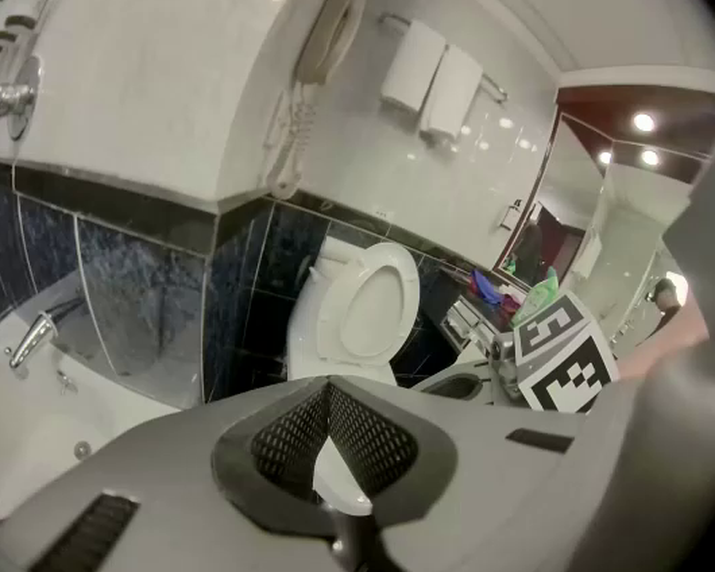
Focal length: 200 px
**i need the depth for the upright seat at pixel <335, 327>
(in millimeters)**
643 mm.

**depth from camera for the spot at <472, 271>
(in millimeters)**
838 mm.

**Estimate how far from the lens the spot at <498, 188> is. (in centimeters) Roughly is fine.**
85 cm.

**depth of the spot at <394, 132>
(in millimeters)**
641 mm.

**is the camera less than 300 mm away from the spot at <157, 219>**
Yes.

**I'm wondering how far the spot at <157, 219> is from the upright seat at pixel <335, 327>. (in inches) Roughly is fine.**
22 in.

